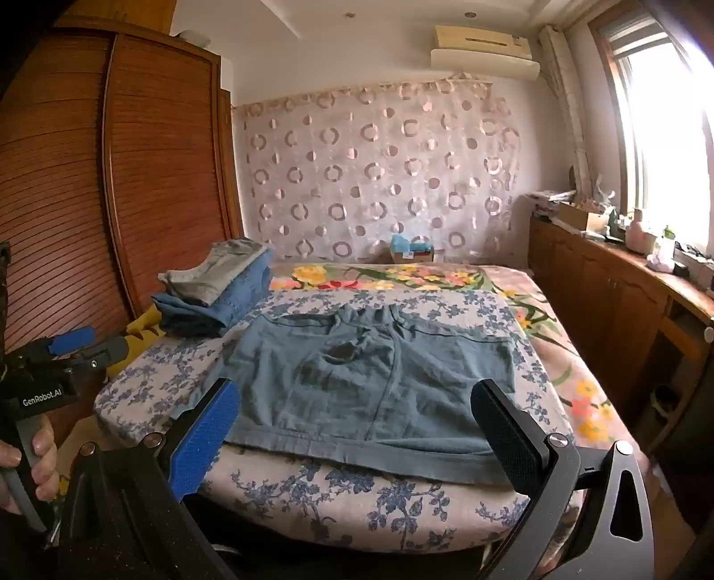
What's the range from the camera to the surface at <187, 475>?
About 0.06 m
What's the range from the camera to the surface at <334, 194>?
About 2.04 m
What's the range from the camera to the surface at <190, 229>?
About 1.04 m
